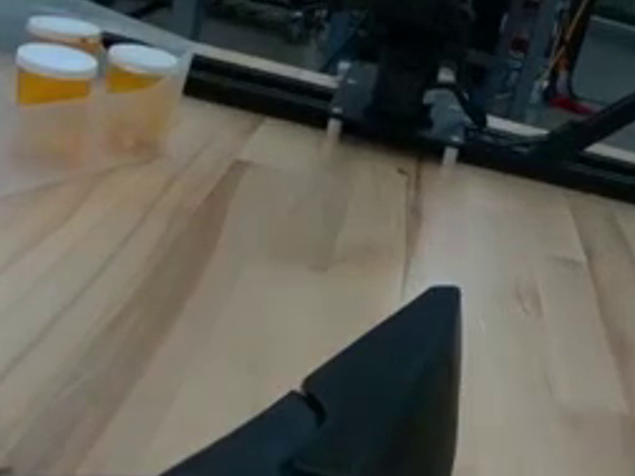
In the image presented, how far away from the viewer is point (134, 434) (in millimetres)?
371

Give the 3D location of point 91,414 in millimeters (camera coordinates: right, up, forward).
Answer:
(-91, -73, 379)

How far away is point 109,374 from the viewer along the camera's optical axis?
1.329 ft

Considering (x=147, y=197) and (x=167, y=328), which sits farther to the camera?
(x=147, y=197)

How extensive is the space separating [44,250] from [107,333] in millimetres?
86

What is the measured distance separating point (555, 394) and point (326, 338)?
13.1cm

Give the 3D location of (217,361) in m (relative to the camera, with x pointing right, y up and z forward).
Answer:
(-0.046, -0.060, 0.428)

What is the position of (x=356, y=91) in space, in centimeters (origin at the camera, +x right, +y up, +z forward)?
(3.9, 14.1, 79.2)

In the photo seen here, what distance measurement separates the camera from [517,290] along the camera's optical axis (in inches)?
21.64

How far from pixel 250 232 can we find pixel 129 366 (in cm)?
16.6

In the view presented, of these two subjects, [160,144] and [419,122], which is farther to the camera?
[419,122]

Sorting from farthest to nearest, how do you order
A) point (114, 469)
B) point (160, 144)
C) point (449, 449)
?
point (160, 144) → point (114, 469) → point (449, 449)

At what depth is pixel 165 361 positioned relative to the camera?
0.419 m

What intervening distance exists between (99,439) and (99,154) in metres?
0.273

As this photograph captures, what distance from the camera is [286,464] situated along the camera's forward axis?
0.214 feet

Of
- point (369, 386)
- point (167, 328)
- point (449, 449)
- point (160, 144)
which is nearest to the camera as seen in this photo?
point (369, 386)

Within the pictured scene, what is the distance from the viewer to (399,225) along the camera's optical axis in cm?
61.2

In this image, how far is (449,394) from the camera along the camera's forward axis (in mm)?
100

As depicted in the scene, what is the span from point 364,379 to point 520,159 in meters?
0.717

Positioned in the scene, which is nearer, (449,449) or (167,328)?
(449,449)

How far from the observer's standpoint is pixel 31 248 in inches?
19.41

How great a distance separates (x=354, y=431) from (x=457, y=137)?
710 millimetres

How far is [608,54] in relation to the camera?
14.923 feet
